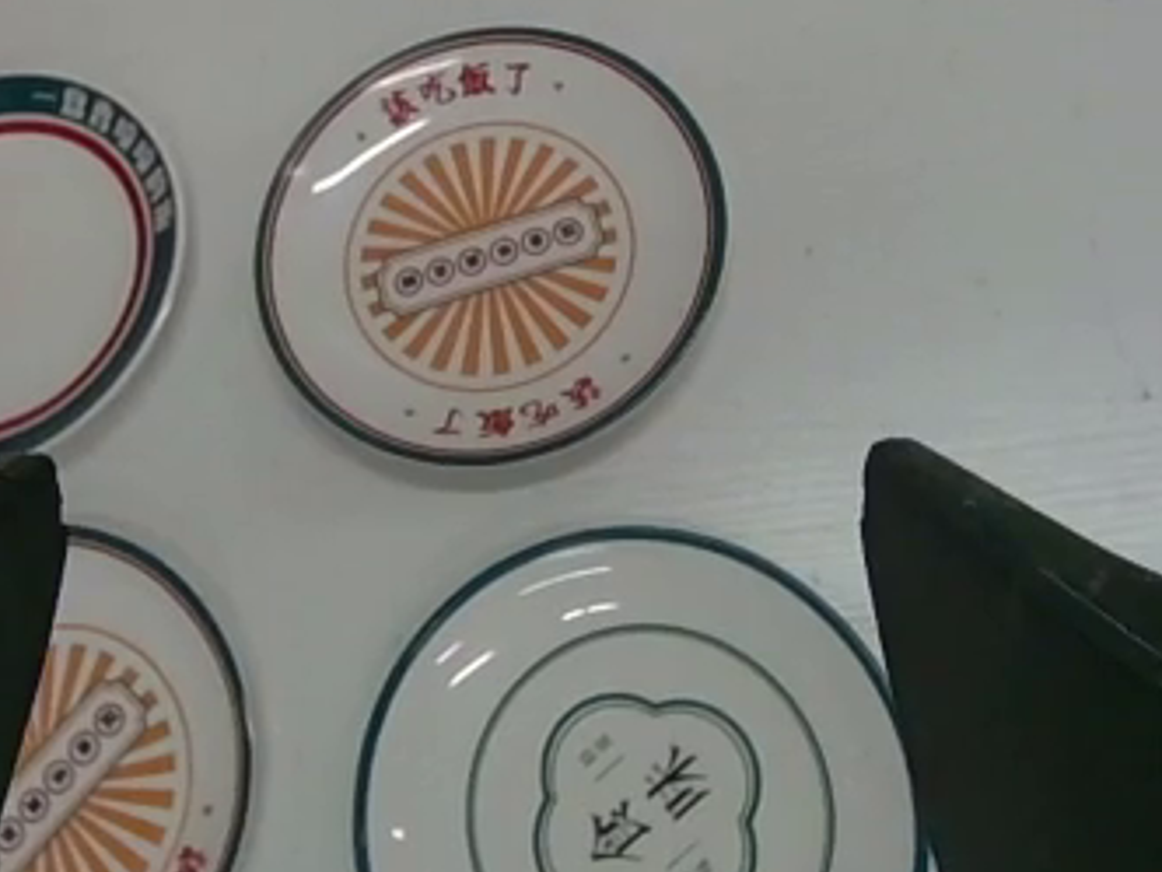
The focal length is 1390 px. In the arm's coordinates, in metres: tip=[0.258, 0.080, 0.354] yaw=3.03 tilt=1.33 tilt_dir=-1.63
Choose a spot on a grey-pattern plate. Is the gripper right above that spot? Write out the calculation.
Grey-pattern plate: pixel (642, 821)
Going straight down, the gripper lands at: (702, 797)
Error right in the picture ≈ -0.019 m
Error up in the picture ≈ -0.006 m
Picture right, in the arm's axes = (cos(yaw), sin(yaw)) = (cos(3.03), sin(3.03)) = (-0.994, 0.111)
Picture up, in the arm's axes = (-sin(yaw), cos(yaw)) = (-0.111, -0.994)
Move = error right × picture right + error up × picture up = -0.019 × (-0.994, 0.111) + (-0.006) × (-0.111, -0.994) = (0.020, 0.004) m
Goal = tip + move = (0.258, 0.080) + (0.020, 0.004) = (0.278, 0.084) m
Distance to move = √(0.020² + 0.004²) = 0.02040 m
Lined up (within 0.02 m)? 0.02040 ≥ 0.02, so no
